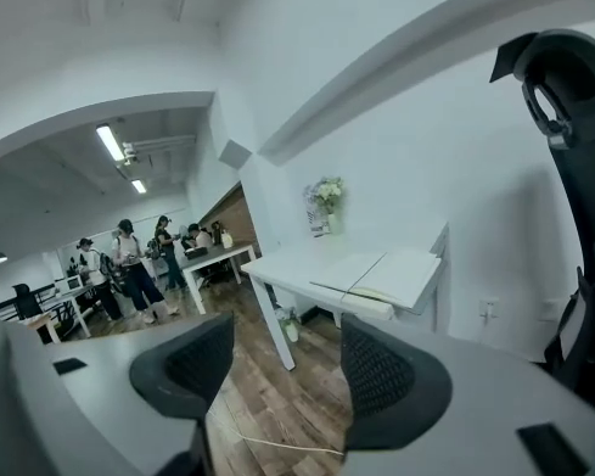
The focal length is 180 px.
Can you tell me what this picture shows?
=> It shows a white-walled room with a white table holding flowers, several people gathered near other tables in the background, and dark gripper fingers in the foreground.
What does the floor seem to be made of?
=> The floor looks like it is made of brown wooden planks, or something with a wood-look finish.
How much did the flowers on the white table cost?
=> I can't tell from the photo what the flowers cost.
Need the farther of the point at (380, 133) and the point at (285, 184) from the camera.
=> the point at (285, 184)
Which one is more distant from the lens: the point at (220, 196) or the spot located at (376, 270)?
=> the point at (220, 196)
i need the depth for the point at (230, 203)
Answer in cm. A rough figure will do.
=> 280 cm
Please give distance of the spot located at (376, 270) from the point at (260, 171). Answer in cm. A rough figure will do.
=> 118 cm
